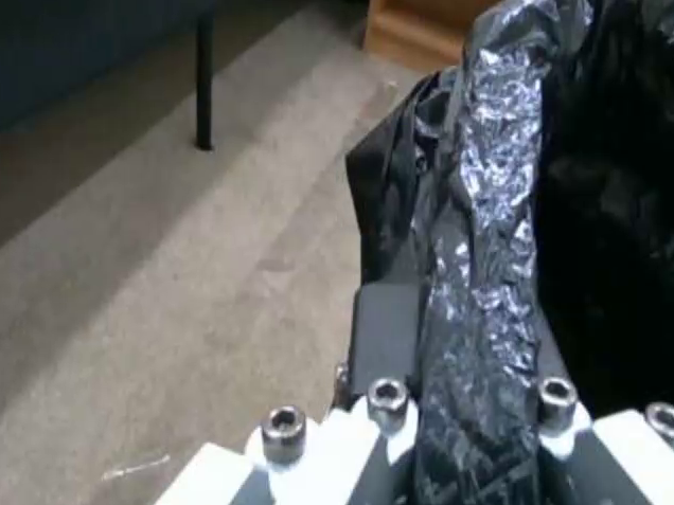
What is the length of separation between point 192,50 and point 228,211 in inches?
19.03

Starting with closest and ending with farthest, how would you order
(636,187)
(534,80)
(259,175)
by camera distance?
(534,80)
(636,187)
(259,175)

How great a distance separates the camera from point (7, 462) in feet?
1.651

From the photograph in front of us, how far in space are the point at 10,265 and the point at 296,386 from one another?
367 mm

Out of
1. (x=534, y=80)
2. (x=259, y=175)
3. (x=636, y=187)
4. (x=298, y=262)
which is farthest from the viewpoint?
(x=259, y=175)

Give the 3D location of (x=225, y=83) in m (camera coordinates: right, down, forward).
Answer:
(-0.229, -0.264, 1.115)

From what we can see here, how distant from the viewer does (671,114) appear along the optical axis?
16.5 cm

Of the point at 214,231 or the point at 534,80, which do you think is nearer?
the point at 534,80

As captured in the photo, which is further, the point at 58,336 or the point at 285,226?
the point at 285,226

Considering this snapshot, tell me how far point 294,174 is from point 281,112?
18.5cm

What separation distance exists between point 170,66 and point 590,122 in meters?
1.071

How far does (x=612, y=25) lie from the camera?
0.522 ft

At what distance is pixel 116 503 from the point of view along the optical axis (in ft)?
1.638

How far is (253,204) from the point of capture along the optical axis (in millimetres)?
847

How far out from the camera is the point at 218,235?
0.784 metres

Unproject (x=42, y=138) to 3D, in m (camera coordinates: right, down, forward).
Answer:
(-0.454, -0.133, 0.856)

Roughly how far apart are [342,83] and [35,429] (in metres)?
0.870

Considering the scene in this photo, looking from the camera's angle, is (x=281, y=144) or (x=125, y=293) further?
(x=281, y=144)

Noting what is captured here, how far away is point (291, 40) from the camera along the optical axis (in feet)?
4.419

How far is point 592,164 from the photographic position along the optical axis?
0.182 m

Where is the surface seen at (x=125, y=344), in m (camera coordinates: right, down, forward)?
(-0.244, 0.081, 0.627)

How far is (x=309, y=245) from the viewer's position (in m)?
0.798

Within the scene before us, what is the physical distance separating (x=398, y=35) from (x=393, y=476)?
136.6 centimetres
